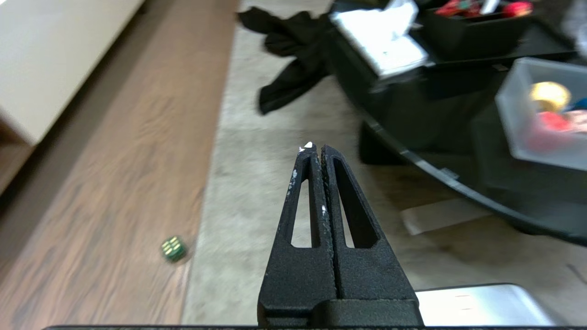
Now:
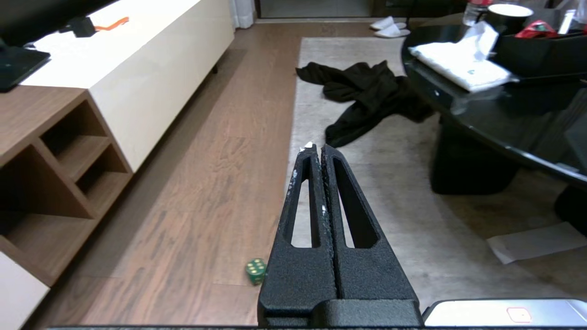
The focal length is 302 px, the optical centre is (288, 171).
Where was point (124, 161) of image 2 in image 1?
[17, 133]
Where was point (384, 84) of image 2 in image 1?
[326, 40]
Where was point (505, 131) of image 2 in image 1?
[402, 129]
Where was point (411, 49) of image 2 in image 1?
[332, 16]
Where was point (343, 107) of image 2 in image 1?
[282, 63]
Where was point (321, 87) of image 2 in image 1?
[262, 37]
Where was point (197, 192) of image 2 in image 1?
[117, 162]
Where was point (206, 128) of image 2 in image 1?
[130, 84]
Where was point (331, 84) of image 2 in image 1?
[273, 35]
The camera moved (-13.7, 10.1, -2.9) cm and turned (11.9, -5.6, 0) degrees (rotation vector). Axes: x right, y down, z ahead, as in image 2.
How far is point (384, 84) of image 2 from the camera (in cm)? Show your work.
Match in image 1: (326, 40)
Lens distortion: small
Corrected for the turn = (326, 40) rotated by (-11.9, 5.6, 0) degrees = (353, 108)
Shift in x = 353 − 384 = -31 px
Pixels from centre = 353 − 288 = 65 px
Depth = (focal length × move right − pixels from centre × move ahead) ÷ shift = (302 × (-13.7) − 65 × (-2.9)) ÷ (-31) = (-4137.4 − (-188.5)) ÷ (-31) = -3948.9 ÷ (-31) = 127.4 cm
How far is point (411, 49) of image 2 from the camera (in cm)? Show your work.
Match in image 1: (332, 16)
Lens distortion: small
Corrected for the turn = (332, 16) rotated by (-11.9, 5.6, 0) degrees = (358, 87)
Shift in x = 358 − 411 = -53 px
Pixels from centre = 358 − 288 = 70 px
Depth = (focal length × move right − pixels from centre × move ahead) ÷ shift = (302 × (-13.7) − 70 × (-2.9)) ÷ (-53) = (-4137.4 − (-203)) ÷ (-53) = -3934.4 ÷ (-53) = 74.2 cm
